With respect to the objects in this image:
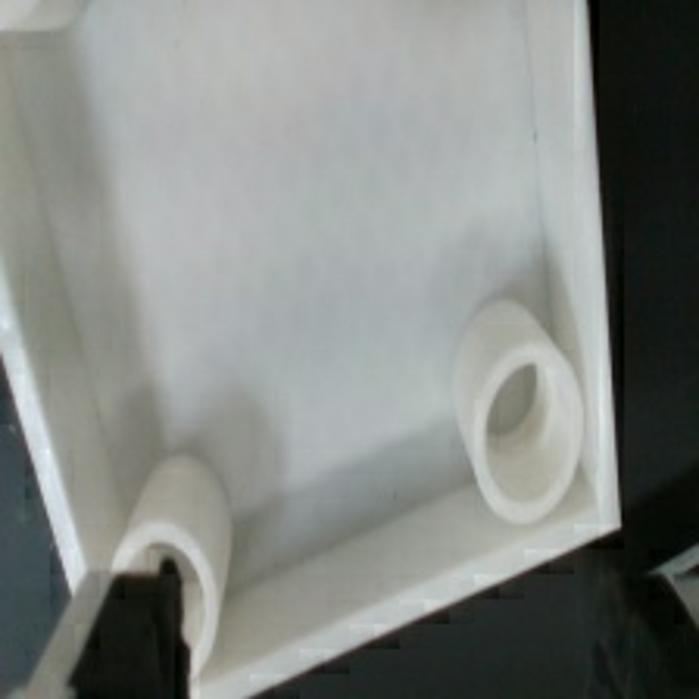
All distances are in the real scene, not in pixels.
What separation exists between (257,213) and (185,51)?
3.4 cm

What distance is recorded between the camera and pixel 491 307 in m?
0.169

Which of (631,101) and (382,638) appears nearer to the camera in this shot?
(631,101)

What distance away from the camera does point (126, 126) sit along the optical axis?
15.4 cm

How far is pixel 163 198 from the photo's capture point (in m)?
0.158

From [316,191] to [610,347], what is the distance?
0.356ft

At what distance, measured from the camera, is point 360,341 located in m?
0.170

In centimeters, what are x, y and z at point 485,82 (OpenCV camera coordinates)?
(4.2, -4.7, 15.8)

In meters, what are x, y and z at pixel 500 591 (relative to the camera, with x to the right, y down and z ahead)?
(0.057, 0.054, 0.192)

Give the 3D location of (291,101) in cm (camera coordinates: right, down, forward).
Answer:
(-2.0, -4.3, 15.6)

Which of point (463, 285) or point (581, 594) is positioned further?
point (581, 594)

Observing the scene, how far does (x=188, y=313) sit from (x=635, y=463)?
0.165 m

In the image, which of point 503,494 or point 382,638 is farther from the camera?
point 382,638

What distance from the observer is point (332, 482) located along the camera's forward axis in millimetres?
179

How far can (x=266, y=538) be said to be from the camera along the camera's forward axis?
0.181 meters

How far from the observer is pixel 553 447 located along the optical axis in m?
0.168

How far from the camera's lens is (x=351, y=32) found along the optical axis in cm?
15.4

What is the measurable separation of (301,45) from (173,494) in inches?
3.53

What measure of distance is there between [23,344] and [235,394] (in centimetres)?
6.2

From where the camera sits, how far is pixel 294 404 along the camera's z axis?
6.80 inches

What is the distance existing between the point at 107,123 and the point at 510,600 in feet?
0.563
